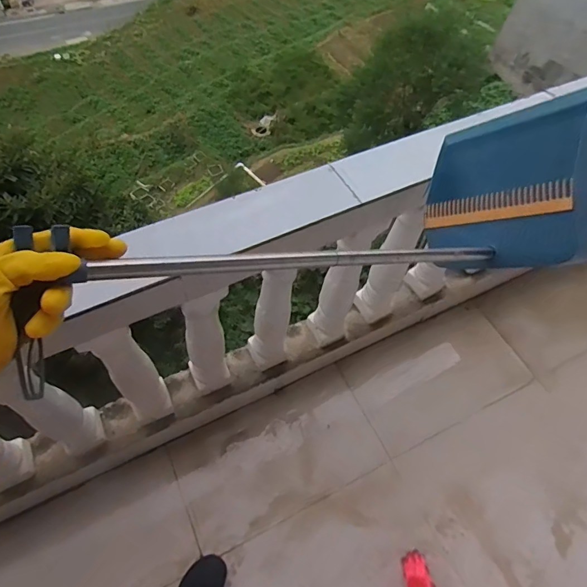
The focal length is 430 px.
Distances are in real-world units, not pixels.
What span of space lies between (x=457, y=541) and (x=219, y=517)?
2.179 ft

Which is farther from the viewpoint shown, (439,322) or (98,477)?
(439,322)

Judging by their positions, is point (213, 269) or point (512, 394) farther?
point (512, 394)

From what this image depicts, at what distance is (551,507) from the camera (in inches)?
53.38

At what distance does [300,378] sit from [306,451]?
0.737 ft

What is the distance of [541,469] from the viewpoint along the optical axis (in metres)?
1.408

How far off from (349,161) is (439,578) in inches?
44.53

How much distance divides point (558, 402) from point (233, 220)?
1.335 metres

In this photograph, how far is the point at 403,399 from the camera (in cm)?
149.9

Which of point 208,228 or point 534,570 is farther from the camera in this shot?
point 534,570

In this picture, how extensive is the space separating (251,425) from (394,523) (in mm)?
491

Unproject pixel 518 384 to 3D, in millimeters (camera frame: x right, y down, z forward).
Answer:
(753, 300, 1539)

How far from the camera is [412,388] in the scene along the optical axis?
4.999ft

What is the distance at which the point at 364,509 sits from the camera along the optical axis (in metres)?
1.314

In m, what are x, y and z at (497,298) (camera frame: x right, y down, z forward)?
(0.768, 0.011, 1.695)

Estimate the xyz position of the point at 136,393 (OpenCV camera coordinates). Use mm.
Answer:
(-385, 241, 1035)

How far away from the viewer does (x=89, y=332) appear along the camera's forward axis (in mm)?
674

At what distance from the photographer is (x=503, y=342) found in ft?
5.269

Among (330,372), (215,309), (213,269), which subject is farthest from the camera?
(330,372)

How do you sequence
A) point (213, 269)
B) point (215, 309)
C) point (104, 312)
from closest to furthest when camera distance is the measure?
1. point (213, 269)
2. point (104, 312)
3. point (215, 309)

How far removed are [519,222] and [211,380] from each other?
2.907ft

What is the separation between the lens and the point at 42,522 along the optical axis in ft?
4.155

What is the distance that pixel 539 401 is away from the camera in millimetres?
1517
